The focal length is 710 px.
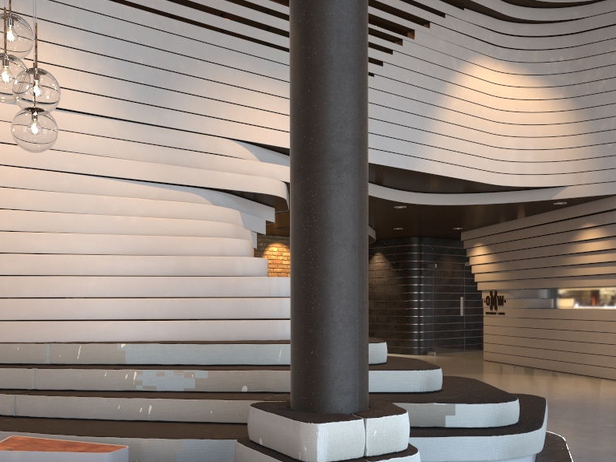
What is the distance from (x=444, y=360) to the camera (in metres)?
14.5

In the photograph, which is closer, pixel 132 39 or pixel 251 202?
pixel 132 39

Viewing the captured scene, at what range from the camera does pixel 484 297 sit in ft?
48.0

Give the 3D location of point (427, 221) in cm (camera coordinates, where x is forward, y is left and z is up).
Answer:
(1339, -222, 16)

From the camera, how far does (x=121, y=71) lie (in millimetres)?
6534

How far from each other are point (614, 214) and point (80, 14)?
781 cm

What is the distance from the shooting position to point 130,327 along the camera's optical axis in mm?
5510

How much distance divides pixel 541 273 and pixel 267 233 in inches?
196

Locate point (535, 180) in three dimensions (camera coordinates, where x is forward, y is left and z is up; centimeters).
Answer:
(1057, -329, 72)

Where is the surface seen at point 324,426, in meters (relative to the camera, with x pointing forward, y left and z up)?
(2.92, -0.07, -0.82)

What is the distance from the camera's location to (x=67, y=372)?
5.15 m

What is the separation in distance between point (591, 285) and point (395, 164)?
4495 mm

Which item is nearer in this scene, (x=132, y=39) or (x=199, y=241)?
(x=199, y=241)

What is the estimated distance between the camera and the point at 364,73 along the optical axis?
11.2ft

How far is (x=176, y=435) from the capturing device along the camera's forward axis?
4.38 meters

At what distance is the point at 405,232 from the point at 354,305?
12228mm

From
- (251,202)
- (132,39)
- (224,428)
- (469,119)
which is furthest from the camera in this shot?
(469,119)

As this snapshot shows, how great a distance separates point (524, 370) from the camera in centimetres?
1249

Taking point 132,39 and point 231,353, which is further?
point 132,39

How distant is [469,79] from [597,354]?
4.81 meters

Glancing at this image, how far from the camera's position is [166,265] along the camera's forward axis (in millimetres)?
5933

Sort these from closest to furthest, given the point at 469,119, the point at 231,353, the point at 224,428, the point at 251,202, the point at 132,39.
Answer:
the point at 224,428
the point at 231,353
the point at 132,39
the point at 251,202
the point at 469,119

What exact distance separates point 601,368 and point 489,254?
12.3 feet
